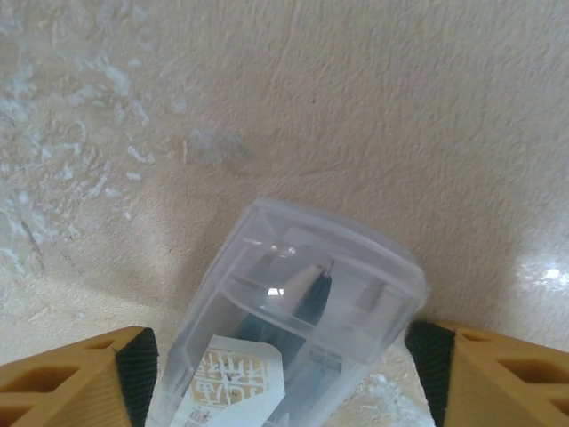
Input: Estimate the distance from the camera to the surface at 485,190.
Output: 0.073 m
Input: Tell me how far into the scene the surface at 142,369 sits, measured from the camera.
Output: 0.086 m
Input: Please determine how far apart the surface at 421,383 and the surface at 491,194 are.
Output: 0.053 m
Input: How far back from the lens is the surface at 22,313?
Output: 0.120 m
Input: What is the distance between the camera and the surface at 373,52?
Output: 0.065 m
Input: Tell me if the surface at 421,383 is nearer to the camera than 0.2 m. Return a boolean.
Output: True
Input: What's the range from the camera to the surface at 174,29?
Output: 0.070 m
